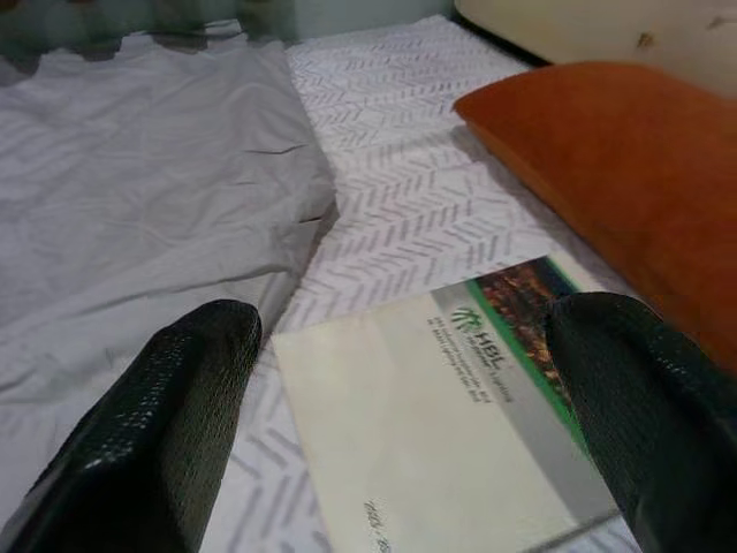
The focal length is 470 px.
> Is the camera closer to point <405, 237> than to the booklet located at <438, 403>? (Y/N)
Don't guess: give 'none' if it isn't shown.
N
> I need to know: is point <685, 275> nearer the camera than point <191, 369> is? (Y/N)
N
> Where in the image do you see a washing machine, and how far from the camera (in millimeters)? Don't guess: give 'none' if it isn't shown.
none
